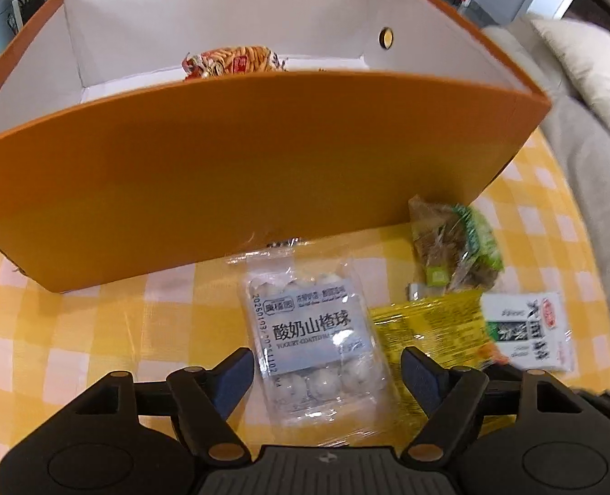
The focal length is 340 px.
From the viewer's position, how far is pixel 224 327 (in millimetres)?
173

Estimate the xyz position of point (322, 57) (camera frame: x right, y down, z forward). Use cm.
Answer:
(1.5, -19.8, 31.4)

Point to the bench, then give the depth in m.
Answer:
[76,333], 0.155 m

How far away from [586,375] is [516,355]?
0.097 meters

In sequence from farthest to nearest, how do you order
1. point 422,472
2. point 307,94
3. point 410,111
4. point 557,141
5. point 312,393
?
1. point 557,141
2. point 312,393
3. point 410,111
4. point 307,94
5. point 422,472

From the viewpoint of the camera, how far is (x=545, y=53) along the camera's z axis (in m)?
0.545

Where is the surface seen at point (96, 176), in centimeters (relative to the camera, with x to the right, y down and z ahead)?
(-7.6, -2.7, 10.6)

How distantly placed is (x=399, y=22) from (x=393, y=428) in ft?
1.065

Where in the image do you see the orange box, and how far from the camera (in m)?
(244,170), 0.134 m

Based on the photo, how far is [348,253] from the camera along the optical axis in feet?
0.683

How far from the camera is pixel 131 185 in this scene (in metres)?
0.118

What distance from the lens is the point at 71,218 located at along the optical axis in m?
0.118

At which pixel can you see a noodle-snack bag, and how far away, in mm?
[235, 61], 219 mm

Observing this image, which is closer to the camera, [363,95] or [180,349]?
[363,95]

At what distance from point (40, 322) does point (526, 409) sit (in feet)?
0.752

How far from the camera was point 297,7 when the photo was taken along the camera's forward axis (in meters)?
0.255

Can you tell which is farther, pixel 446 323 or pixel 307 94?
pixel 446 323

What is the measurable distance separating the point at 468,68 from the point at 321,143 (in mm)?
156

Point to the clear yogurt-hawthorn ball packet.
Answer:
(317, 347)

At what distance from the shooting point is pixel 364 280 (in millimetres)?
201

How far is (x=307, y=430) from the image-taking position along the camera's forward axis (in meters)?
0.153
